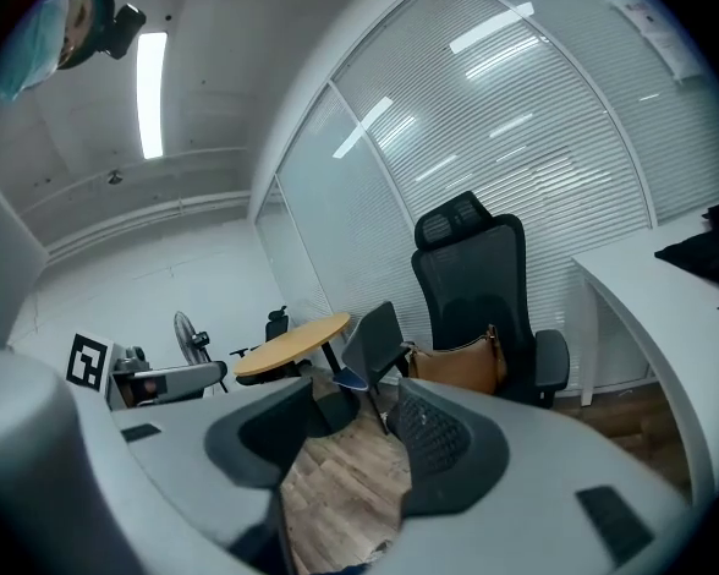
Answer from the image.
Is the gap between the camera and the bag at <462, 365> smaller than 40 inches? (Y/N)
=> Y
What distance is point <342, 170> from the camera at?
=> roughly 45.1 inches
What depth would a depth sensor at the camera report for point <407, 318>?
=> roughly 47.9 inches
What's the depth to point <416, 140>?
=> roughly 30.1 inches
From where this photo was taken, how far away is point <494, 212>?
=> roughly 26.4 inches
